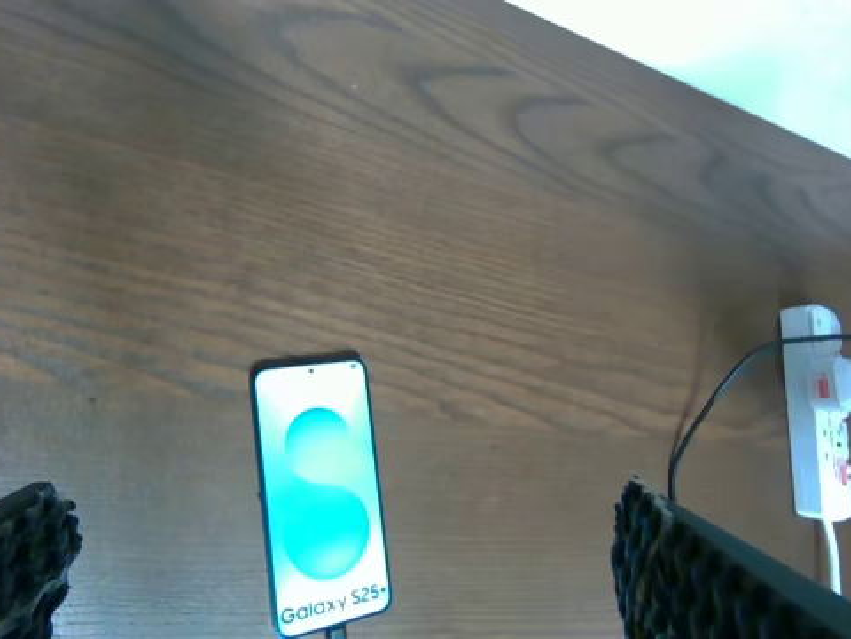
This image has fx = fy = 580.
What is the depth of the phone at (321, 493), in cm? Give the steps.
Actual size ≈ 7.2 cm
Opposite edges: (263, 500), (378, 487)
Apparent size = √((378 − 263)² + (500 − 487)²) = 116 px
Distance = focal length × actual size / apparent size = 580 × 7.2 / 116 = 36.0 cm
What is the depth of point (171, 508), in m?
0.32
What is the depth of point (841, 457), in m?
0.55
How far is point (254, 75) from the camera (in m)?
0.38
